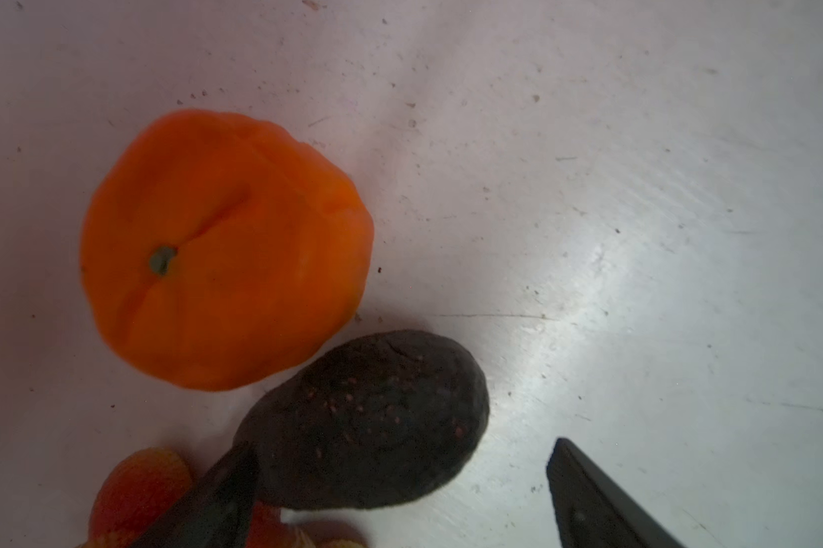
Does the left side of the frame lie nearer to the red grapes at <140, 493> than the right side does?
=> Yes.
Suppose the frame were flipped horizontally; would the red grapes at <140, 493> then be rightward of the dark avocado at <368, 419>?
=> Yes.
